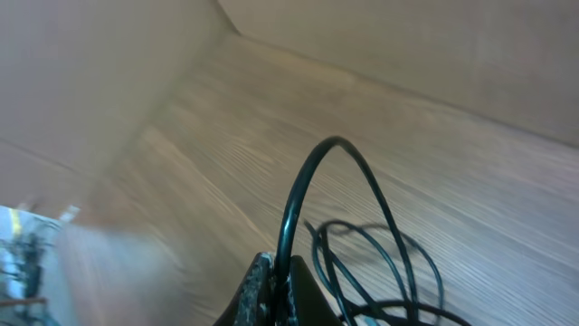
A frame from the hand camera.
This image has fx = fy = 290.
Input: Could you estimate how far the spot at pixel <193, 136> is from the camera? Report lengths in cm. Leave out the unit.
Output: 77.0
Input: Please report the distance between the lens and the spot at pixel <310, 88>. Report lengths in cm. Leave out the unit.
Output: 66.8
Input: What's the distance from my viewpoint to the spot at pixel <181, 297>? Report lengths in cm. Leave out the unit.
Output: 56.6
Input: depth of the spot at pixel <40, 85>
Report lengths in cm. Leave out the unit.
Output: 67.8
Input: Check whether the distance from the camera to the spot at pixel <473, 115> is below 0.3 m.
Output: No.
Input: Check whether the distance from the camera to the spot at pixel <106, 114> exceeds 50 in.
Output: No.
